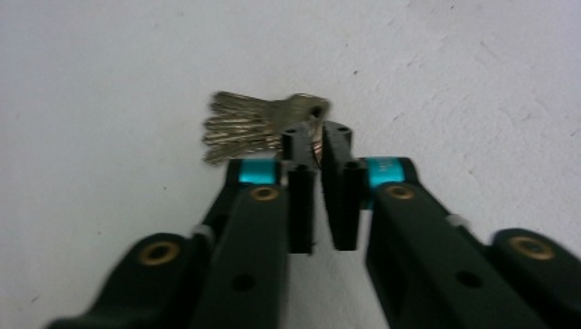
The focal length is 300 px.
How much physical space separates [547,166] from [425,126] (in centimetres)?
5.1

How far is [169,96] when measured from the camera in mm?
133

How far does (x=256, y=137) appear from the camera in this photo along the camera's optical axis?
0.388ft

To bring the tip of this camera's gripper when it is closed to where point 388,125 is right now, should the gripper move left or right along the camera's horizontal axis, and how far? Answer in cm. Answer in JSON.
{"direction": "right", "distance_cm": 3.4}

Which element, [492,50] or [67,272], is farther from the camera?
[492,50]

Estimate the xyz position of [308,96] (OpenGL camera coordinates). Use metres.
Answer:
(0.008, 0.030, -0.130)

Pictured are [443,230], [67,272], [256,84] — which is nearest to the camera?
[443,230]

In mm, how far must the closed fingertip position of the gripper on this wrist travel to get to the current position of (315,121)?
28

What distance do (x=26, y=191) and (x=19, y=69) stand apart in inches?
2.49

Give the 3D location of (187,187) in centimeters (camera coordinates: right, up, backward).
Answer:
(-4.1, -0.9, -11.8)

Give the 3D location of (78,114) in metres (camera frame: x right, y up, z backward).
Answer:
(-0.092, 0.022, -0.129)

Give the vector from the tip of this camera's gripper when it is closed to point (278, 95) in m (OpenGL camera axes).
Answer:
(-0.014, 0.040, -0.022)

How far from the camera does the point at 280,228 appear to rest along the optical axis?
0.207 ft

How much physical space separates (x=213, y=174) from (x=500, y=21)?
0.165 metres

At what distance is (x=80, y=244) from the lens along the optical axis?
108mm

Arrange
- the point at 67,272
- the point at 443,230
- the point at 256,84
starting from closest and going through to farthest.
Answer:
the point at 443,230 → the point at 67,272 → the point at 256,84

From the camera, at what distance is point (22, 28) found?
147 millimetres

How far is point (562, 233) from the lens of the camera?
11.1cm

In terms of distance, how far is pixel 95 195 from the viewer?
115mm

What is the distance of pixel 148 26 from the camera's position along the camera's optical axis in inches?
5.87

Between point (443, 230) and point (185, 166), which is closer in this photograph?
point (443, 230)

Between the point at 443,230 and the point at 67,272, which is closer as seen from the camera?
the point at 443,230

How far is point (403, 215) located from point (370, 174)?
0.75 inches

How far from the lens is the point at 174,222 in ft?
0.368

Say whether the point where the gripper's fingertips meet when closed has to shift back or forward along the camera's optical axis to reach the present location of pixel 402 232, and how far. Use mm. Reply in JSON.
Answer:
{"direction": "back", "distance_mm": 50}

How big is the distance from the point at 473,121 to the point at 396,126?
0.114ft

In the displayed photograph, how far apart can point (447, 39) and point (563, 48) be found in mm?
57
